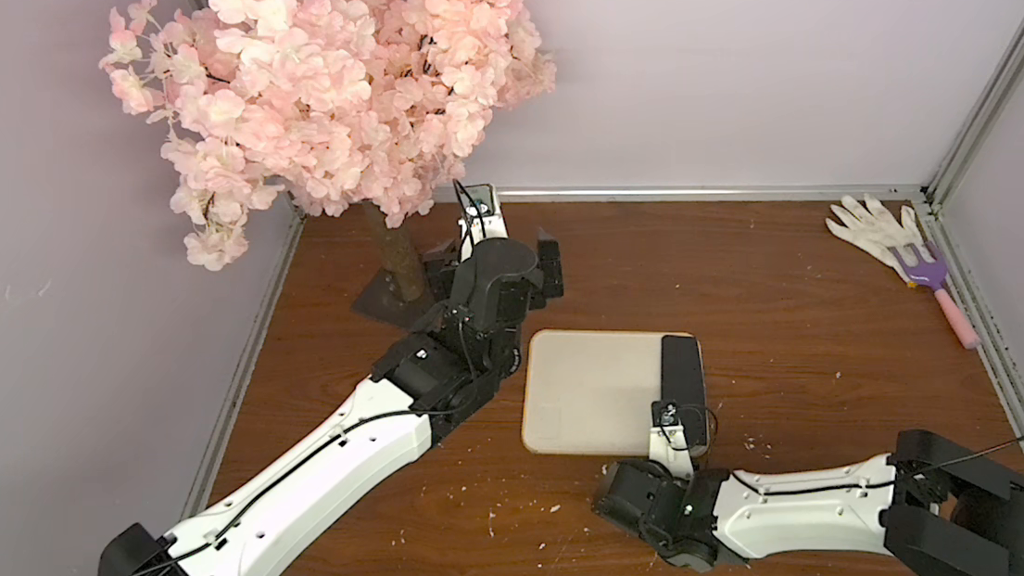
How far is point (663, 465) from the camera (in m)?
0.788
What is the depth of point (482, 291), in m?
0.537
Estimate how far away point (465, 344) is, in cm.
56.3
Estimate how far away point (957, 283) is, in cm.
113.5
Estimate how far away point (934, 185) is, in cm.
124.6
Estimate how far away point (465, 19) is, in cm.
71.9
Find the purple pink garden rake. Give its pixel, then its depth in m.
(930, 271), 1.111 m
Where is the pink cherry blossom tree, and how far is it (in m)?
(324, 32), 0.558 m
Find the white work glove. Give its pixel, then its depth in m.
(867, 228), 1.179 m
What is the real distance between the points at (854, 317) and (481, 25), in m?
0.741
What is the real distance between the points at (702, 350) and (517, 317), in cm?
51.2
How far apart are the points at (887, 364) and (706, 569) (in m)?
0.530
